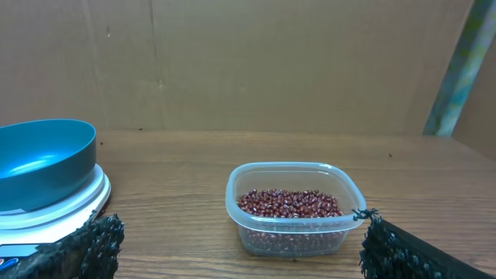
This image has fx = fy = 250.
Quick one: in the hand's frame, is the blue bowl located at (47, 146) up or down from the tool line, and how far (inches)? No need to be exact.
The up/down offset of the blue bowl located at (47, 146) from the tool axis, in the end effector's frame, is 4 inches down.

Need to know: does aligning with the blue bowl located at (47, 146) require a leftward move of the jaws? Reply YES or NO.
YES

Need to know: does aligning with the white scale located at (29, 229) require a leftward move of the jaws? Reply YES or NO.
YES

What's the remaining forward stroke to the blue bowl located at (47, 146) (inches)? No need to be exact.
11 inches more.

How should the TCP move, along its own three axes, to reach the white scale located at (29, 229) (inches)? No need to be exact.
Shift 10 inches left, 6 inches down and 6 inches forward.

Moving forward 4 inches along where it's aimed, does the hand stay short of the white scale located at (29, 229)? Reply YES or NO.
YES

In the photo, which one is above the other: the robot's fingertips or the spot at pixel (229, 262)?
The robot's fingertips appear above the spot at pixel (229, 262) in the photo.

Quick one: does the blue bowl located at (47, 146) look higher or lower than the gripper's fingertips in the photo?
The blue bowl located at (47, 146) is higher in the photo.

